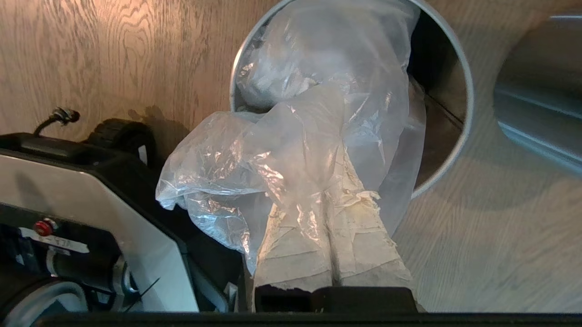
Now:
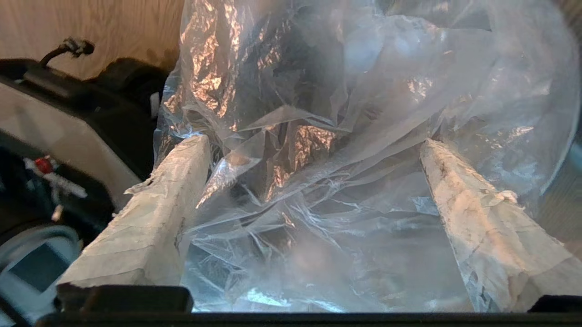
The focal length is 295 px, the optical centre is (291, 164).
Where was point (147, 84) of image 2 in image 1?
[134, 138]
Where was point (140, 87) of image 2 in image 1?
[129, 142]
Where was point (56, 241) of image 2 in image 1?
[65, 298]
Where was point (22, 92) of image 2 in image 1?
[23, 159]
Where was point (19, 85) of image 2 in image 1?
[19, 154]
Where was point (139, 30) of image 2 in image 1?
[119, 94]
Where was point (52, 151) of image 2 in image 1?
[53, 211]
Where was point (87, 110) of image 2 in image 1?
[88, 164]
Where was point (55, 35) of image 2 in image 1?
[33, 113]
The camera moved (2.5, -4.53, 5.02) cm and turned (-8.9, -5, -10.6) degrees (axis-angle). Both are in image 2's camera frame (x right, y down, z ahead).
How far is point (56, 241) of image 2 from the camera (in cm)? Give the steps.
Same point in image 1: (65, 298)
Lens distortion: small
With the camera's turn undone = (65, 298) rotated by (8.9, 5, 10.6) degrees = (98, 204)
Disparity in x = 98 - 56 = 42 px
Pixels from centre = 98 - 291 = -193 px
Depth = (focal length × move right - pixels from centre × move ahead) / disparity = (295 × 2.5 - (-193) × 5.02) / 42 = (737.5 - (-968.86)) / 42 = 1706.36 / 42 = 40.6 cm
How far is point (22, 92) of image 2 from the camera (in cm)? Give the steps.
Same point in image 1: (23, 159)
Lens distortion: small
With the camera's turn undone = (23, 159) rotated by (8.9, 5, 10.6) degrees = (70, 70)
Disparity in x = 70 - 22 = 48 px
Pixels from centre = 70 - 291 = -221 px
Depth = (focal length × move right - pixels from centre × move ahead) / disparity = (295 × 2.5 - (-221) × 5.02) / 48 = (737.5 - (-1109.42)) / 48 = 1846.92 / 48 = 38.5 cm
